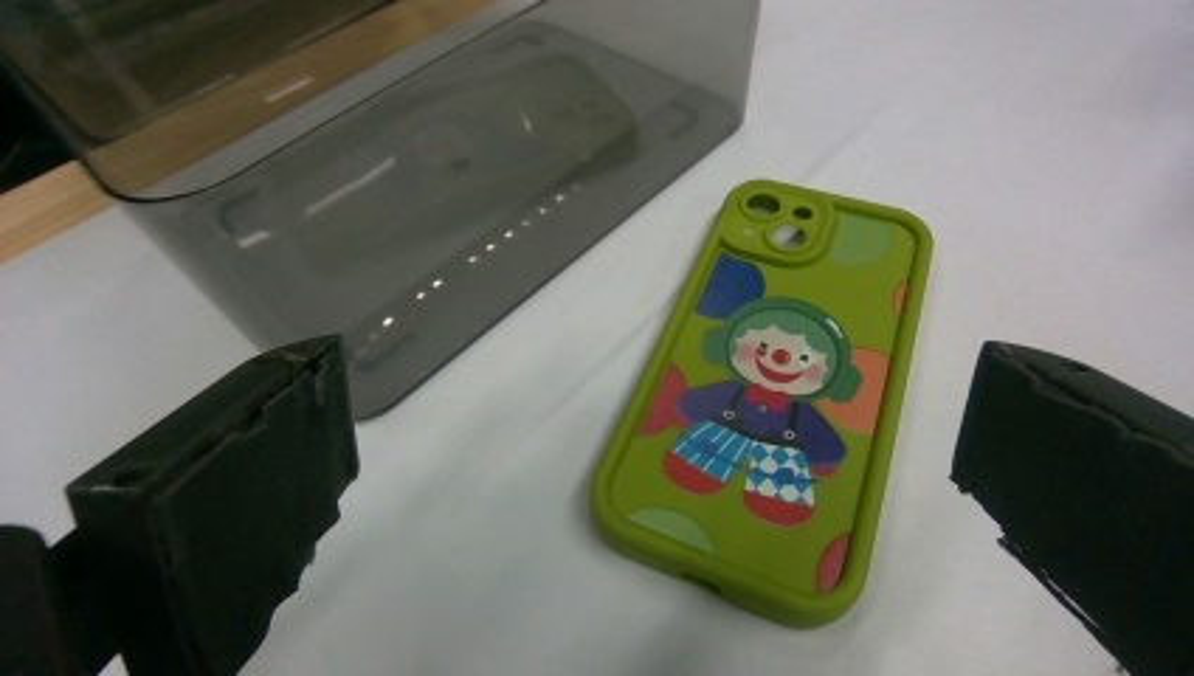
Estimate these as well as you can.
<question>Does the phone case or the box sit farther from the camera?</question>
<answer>The box.</answer>
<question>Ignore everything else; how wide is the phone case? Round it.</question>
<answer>3 inches.</answer>
